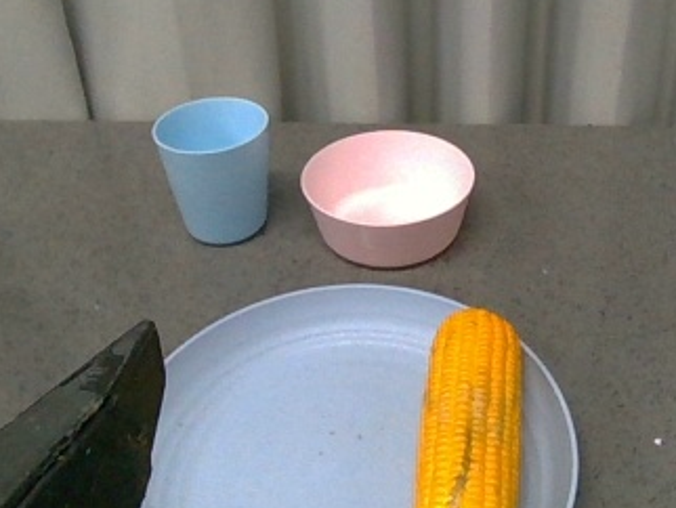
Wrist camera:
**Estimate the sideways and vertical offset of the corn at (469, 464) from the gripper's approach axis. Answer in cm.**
right by 1.3 / down by 23.3

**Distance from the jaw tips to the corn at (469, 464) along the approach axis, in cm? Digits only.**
17.5

